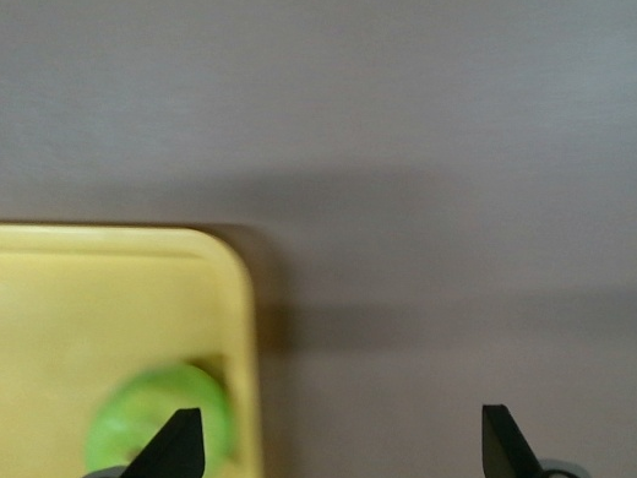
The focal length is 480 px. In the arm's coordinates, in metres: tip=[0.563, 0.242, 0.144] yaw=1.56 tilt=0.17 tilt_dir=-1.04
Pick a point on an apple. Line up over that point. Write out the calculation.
Apple: pixel (128, 421)
Where the gripper would land: (386, 292)
Offset right in the picture ≈ -0.140 m
Offset up in the picture ≈ -0.060 m
Picture right, in the arm's axes = (cos(yaw), sin(yaw)) = (cos(1.56), sin(1.56)) = (0.011, 1.000)
Picture up, in the arm's axes = (-sin(yaw), cos(yaw)) = (-1.000, 0.011)
Move = offset right × picture right + offset up × picture up = -0.140 × (0.011, 1.000) + (-0.060) × (-1.000, 0.011) = (0.058, -0.141) m
Goal = tip + move = (0.563, 0.242) + (0.058, -0.141) = (0.621, 0.101) m
Length of the move = √(0.058² + (-0.141)²) = 0.152 m
Lined up before the move (within 0.02 m)? 0.152 ≥ 0.02, so no
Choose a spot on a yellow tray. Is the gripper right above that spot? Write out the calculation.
Yellow tray: pixel (86, 307)
Where the gripper would land: (386, 292)
Offset right in the picture ≈ -0.207 m
Offset up in the picture ≈ -0.014 m
Picture right, in the arm's axes = (cos(yaw), sin(yaw)) = (cos(1.56), sin(1.56)) = (0.011, 1.000)
Picture up, in the arm's axes = (-sin(yaw), cos(yaw)) = (-1.000, 0.011)
Move = offset right × picture right + offset up × picture up = -0.207 × (0.011, 1.000) + (-0.014) × (-1.000, 0.011) = (0.012, -0.207) m
Goal = tip + move = (0.563, 0.242) + (0.012, -0.207) = (0.575, 0.035) m
Length of the move = √(0.012² + (-0.207)²) = 0.207 m
Lined up (within 0.02 m)? 0.207 ≥ 0.02, so no
